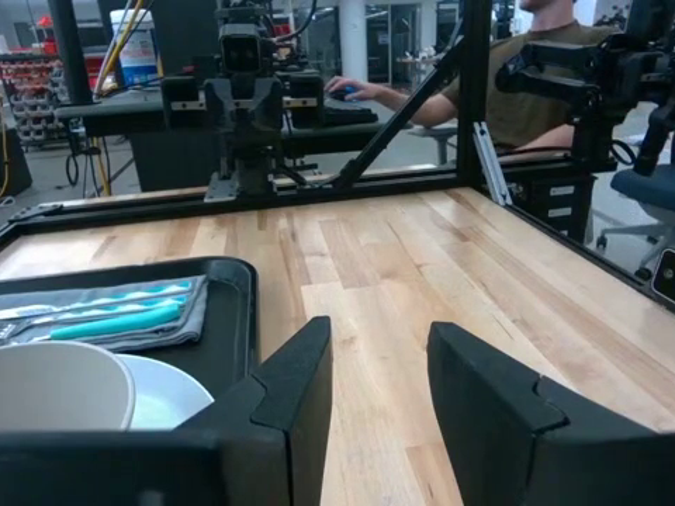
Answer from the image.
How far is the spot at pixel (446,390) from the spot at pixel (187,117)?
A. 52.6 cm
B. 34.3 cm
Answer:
A
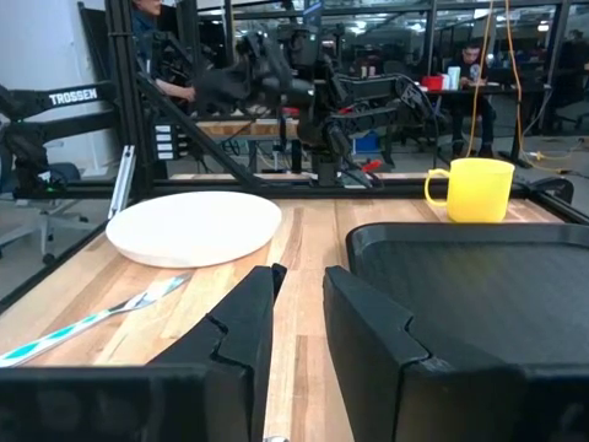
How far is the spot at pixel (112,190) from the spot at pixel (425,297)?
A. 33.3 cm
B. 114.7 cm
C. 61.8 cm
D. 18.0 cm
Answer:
C
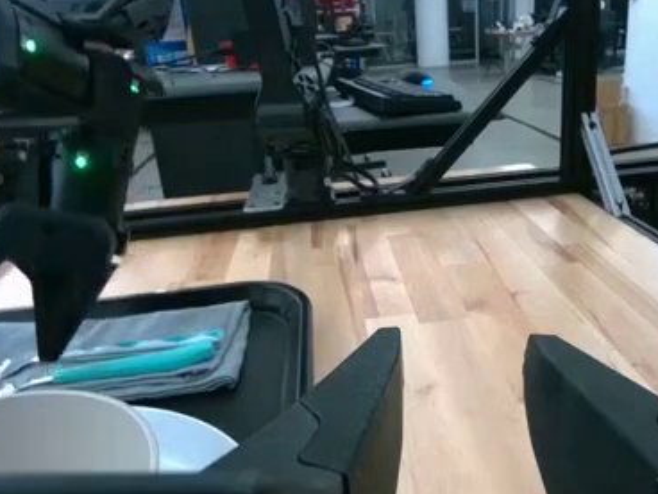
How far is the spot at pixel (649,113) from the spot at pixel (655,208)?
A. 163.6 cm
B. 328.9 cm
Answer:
B
